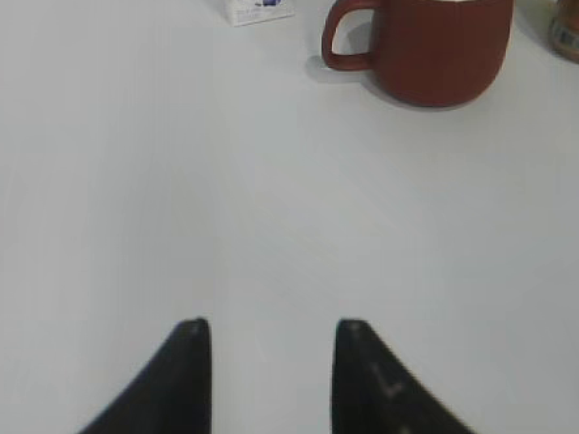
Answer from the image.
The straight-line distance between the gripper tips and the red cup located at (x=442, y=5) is 315 millimetres.
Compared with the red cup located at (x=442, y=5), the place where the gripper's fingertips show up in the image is lower.
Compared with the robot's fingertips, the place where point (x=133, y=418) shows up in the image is lower.
